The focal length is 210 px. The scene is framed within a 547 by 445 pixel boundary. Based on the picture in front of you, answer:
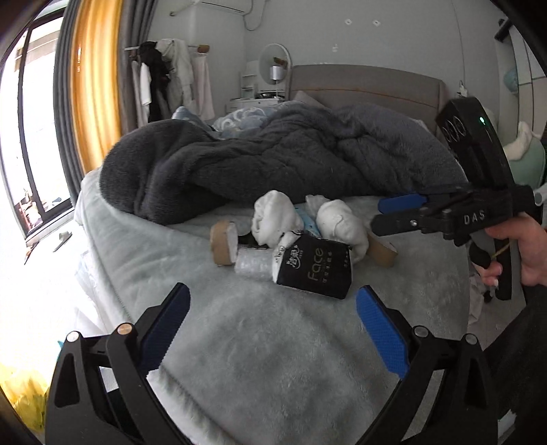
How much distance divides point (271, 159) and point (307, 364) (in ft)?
1.105

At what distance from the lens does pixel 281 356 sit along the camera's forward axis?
138 mm

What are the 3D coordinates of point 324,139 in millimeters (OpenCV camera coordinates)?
(123, -205, 453)

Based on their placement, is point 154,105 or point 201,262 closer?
point 201,262

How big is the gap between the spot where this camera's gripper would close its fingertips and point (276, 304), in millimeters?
59

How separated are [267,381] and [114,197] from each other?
380 millimetres

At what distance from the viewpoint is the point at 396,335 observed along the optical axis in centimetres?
6.6

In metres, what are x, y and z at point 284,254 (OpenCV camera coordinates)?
(0.011, 0.024, 0.178)

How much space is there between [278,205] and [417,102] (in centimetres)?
181.1

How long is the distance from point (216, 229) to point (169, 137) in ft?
0.776

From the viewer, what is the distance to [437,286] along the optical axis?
0.181m

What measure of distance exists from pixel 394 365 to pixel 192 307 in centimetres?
17.5

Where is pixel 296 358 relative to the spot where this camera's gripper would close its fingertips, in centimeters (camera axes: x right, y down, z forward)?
(1.8, 6.4, 0.5)

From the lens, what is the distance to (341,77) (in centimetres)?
150.8

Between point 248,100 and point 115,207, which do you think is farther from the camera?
point 248,100

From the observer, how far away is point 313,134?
44.8cm

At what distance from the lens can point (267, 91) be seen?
2.046 m

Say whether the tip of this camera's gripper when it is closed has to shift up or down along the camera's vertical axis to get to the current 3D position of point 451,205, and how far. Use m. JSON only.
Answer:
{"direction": "up", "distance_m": 0.051}

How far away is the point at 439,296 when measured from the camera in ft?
0.552

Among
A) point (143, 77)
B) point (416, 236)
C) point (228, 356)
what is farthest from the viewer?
point (143, 77)

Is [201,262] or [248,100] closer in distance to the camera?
[201,262]

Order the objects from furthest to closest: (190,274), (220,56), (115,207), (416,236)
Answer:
(220,56), (115,207), (416,236), (190,274)

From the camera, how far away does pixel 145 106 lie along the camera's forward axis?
1.250 meters

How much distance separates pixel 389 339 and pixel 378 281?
143 mm

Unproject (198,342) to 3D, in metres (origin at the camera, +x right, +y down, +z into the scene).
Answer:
(-0.062, 0.096, 0.149)

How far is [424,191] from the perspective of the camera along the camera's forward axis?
19.0 cm

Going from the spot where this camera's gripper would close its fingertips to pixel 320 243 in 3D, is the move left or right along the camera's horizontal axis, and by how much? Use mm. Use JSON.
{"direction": "right", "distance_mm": 44}
